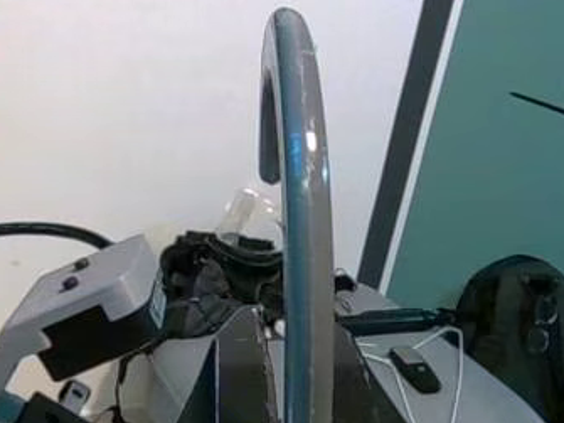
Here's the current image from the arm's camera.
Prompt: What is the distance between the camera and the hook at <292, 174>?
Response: Around 62 millimetres.

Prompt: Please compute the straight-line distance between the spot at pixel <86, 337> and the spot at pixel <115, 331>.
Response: Around 11 millimetres.

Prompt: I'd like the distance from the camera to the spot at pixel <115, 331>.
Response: Around 223 millimetres.

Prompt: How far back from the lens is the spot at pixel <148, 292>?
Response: Around 225 millimetres.

